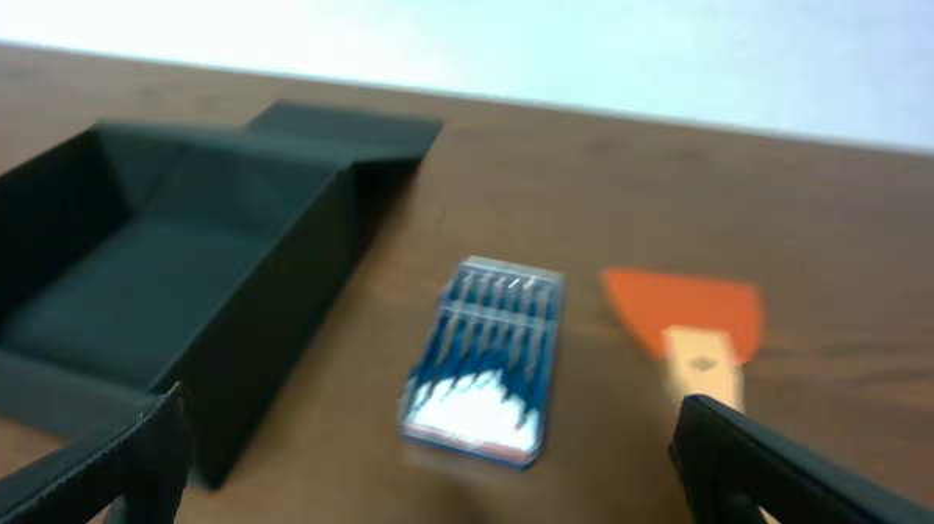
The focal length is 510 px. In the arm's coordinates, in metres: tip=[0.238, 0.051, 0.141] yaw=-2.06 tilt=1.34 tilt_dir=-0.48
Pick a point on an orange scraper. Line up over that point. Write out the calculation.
Orange scraper: pixel (692, 316)
Where the gripper would land: below the picture
Offset right in the picture ~ 0.165 m
Offset up in the picture ~ 0.180 m
Picture right, in the arm's axes = (cos(yaw), sin(yaw)) = (cos(-2.06), sin(-2.06)) = (-0.470, -0.883)
Picture up, in the arm's axes = (-sin(yaw), cos(yaw)) = (0.883, -0.470)
Move = offset right * picture right + offset up * picture up = 0.165 * (-0.470, -0.883) + 0.180 * (0.883, -0.470) = (0.081, -0.230) m
Goal = tip + move = (0.238, 0.051) + (0.081, -0.230) = (0.319, -0.179) m
Length of the move = sqrt(0.081**2 + (-0.230)**2) = 0.244 m
Lined up already (within 0.02 m)? 0.244 >= 0.02, so no
